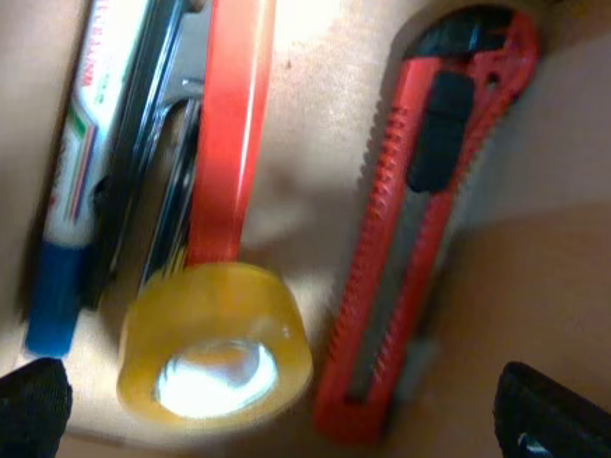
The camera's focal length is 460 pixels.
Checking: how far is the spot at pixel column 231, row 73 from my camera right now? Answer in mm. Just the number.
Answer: 115
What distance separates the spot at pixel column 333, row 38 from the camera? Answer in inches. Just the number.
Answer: 5.2
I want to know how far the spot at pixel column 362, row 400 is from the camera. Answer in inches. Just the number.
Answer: 6.4
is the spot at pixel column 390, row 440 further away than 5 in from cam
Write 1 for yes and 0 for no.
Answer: 1
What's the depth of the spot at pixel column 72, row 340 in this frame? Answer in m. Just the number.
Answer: 0.138
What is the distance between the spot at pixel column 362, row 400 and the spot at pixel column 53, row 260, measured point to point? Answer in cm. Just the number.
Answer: 11.2
